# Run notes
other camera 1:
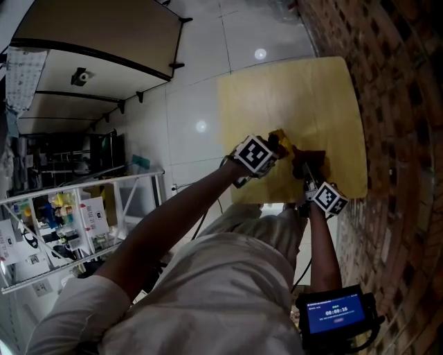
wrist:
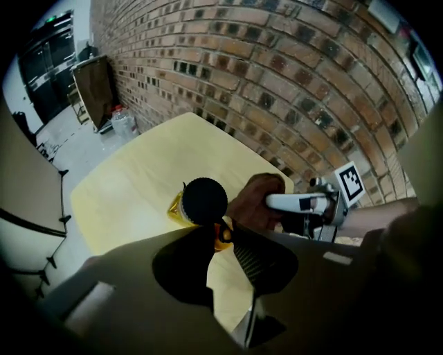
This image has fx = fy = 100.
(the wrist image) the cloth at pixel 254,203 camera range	16.4 cm.
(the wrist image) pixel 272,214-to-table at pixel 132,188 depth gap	6.8 cm.
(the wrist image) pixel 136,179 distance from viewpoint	24.3 cm.
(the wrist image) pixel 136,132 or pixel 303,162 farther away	Pixel 136,132.
